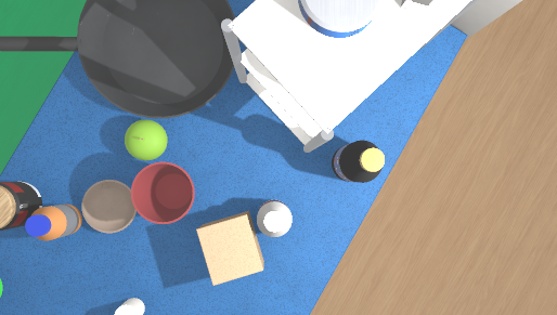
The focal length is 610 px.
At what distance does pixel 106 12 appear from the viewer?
0.983 m

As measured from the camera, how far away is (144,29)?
99.1cm

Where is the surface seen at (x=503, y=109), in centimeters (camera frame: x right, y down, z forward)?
(67.6, -14.4, 179.1)

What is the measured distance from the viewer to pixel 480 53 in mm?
1795

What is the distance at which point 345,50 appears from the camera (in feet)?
2.105

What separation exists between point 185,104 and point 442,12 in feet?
1.522

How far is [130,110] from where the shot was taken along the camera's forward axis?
947mm

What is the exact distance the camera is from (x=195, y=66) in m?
0.991

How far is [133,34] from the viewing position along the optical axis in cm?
99.1

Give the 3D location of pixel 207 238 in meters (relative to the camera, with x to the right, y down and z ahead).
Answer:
(-0.102, 0.118, 0.892)

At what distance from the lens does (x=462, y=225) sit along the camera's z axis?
70.06 inches

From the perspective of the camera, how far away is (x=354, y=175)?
838mm

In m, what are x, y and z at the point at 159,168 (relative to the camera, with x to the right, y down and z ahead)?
(-0.174, 0.016, 0.921)
